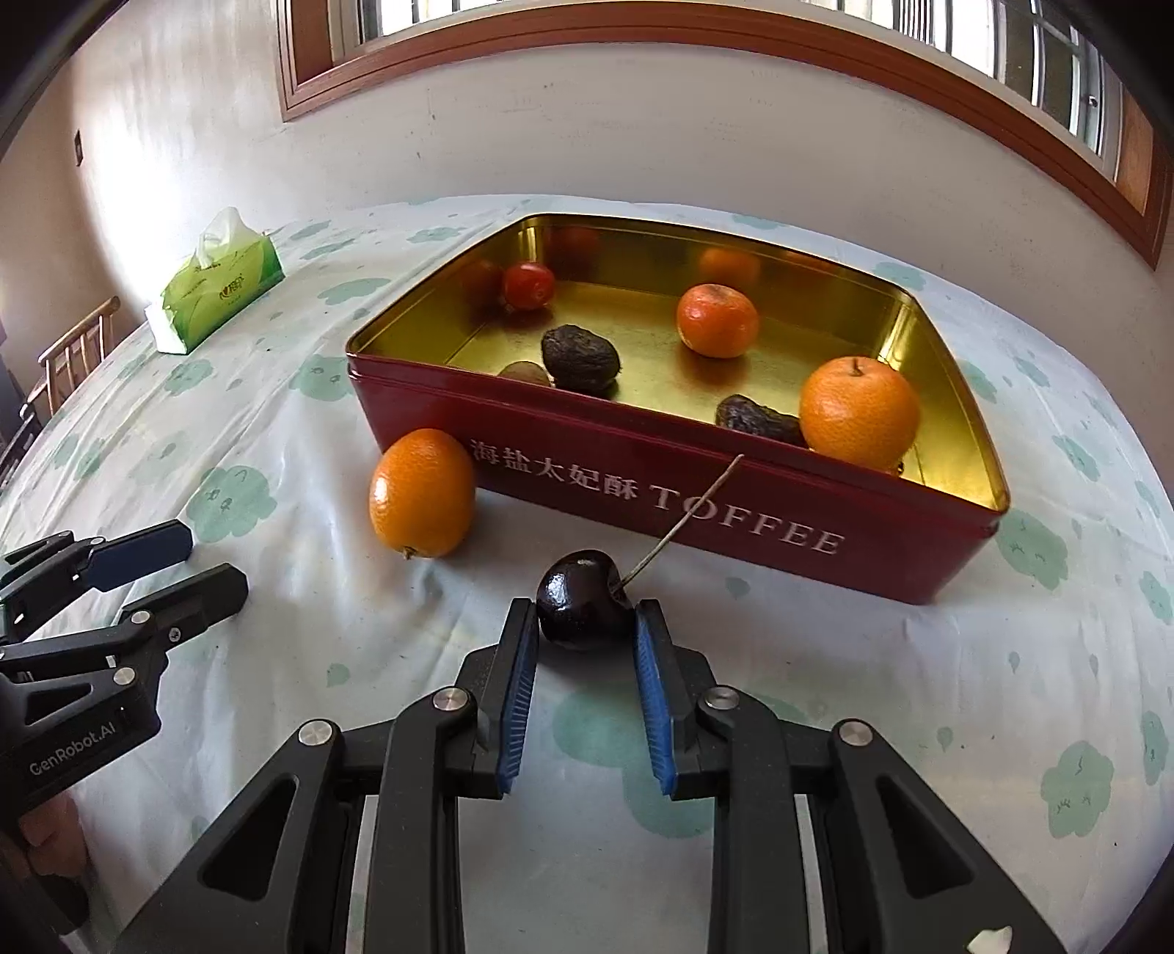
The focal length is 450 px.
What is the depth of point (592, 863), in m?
0.086
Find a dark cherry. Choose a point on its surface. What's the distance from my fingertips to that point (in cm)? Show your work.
Where the fingertips would meet: at (590, 622), depth ≈ 12.9 cm
Dark cherry: at (579, 599), depth ≈ 11.3 cm
Ahead = object depth − fingertip depth = 11.3 − 12.9 = -1.6 cm
Right of the fingertips ≈ -0.3 cm
Down from the fingertips ≈ -1.1 cm
Straight-line distance = √(ahead² + right² + down²) = √((-1.6)² + (-0.3)² + (-1.1)²) = 2.0 cm
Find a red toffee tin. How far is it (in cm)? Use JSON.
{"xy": [660, 505], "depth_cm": 13.6}
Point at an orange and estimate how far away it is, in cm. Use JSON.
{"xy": [420, 494], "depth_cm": 12.7}
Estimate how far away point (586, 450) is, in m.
0.129
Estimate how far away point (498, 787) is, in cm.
6.3
